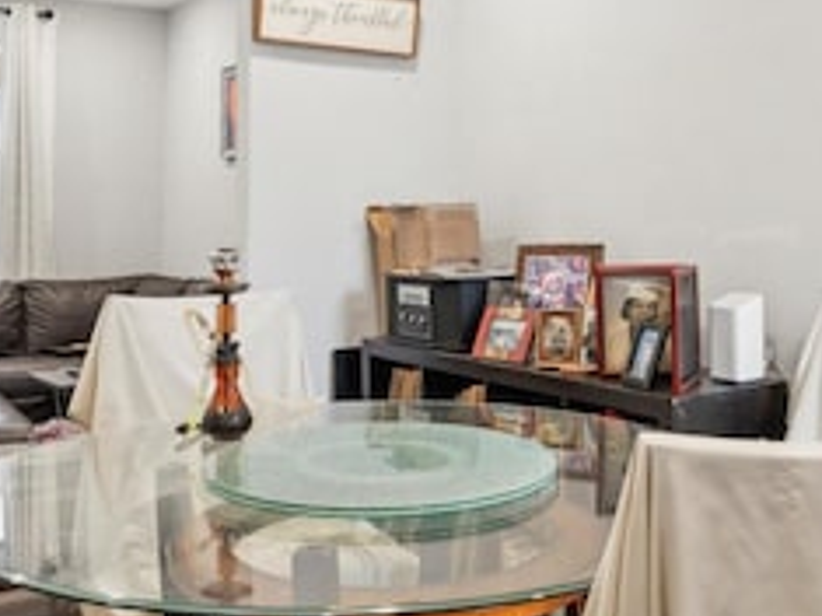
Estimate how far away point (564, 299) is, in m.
3.025
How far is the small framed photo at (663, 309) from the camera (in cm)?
269.3
